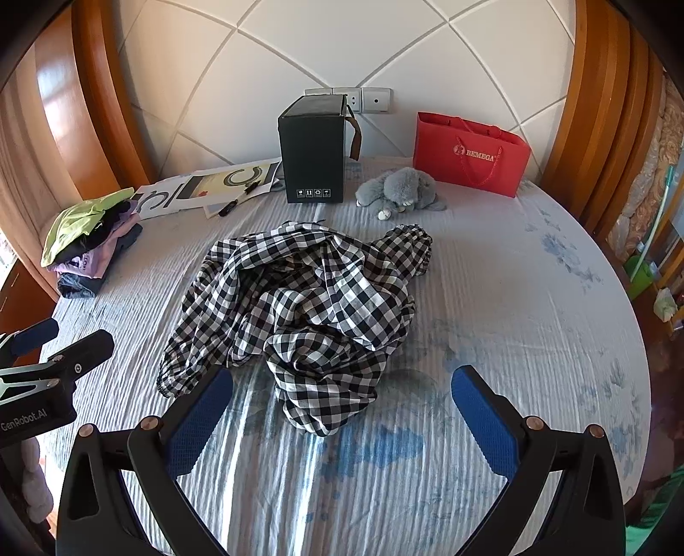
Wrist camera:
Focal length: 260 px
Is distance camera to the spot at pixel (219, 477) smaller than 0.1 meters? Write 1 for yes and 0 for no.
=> 0
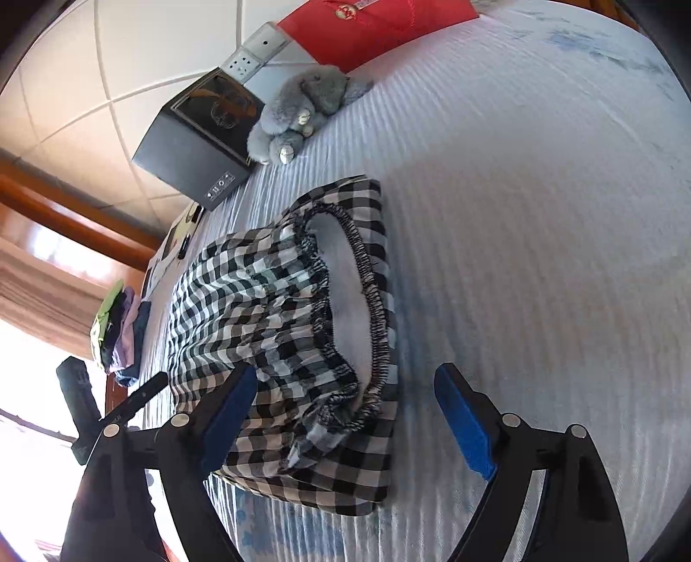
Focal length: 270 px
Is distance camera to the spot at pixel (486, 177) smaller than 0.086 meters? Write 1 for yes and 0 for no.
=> 0
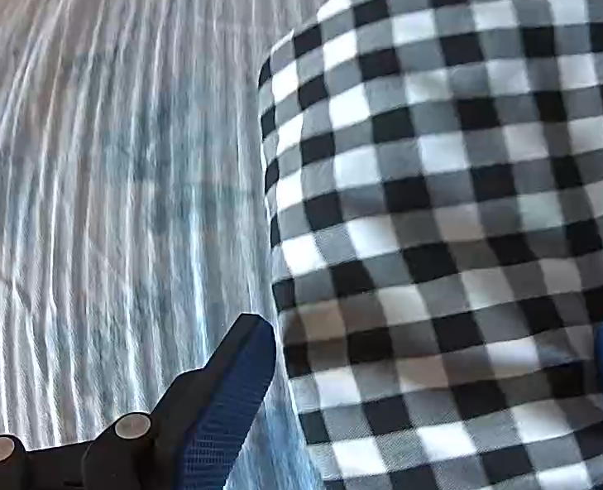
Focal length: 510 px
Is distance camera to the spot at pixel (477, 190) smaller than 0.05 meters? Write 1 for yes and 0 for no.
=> 0
